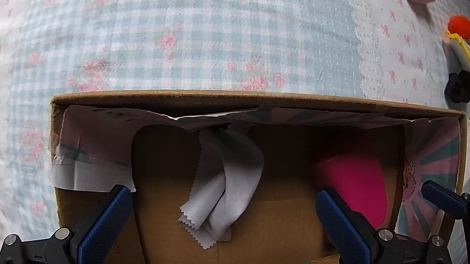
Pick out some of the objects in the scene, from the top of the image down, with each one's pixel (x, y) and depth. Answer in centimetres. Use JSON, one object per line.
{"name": "gray cloth", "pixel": [228, 173], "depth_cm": 15.7}
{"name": "bright pink object", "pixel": [357, 177], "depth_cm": 15.3}

